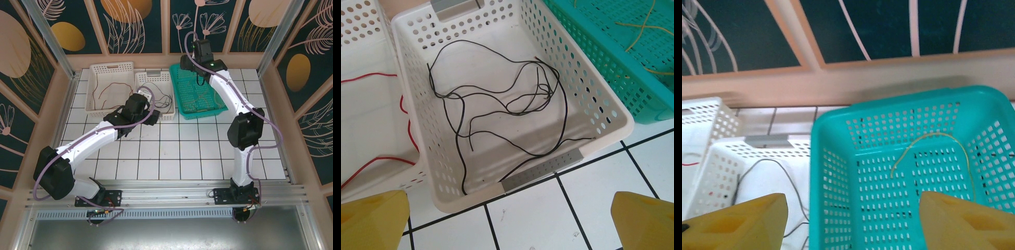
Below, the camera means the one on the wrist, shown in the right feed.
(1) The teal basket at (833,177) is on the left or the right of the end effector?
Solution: left
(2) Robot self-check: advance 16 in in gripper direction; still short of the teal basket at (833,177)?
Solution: Nope.
